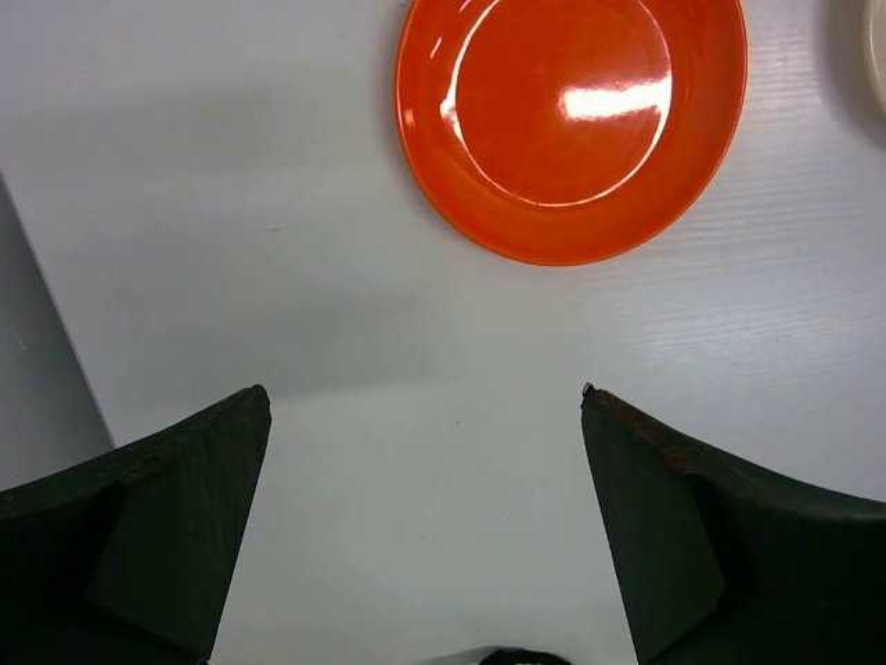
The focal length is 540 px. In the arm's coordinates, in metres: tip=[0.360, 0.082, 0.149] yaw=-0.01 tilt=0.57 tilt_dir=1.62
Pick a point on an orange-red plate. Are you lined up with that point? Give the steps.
Orange-red plate: at (564, 125)
Going straight down, the gripper lands at: (443, 288)
Offset right in the picture: about 0.056 m
Offset up in the picture: about 0.079 m
Picture right, in the arm's axes = (cos(yaw), sin(yaw)) = (cos(-0.01), sin(-0.01)) = (1.000, -0.010)
Picture up, in the arm's axes = (-sin(yaw), cos(yaw)) = (0.010, 1.000)
Move = offset right * picture right + offset up * picture up = 0.056 * (1.000, -0.010) + 0.079 * (0.010, 1.000) = (0.057, 0.078) m
New position = tip + move = (0.360, 0.082) + (0.057, 0.078) = (0.417, 0.160) m
Length of the move = sqrt(0.057^2 + 0.078^2) = 0.097 m
Lined up (within 0.02 m)? 0.097 >= 0.02, so no
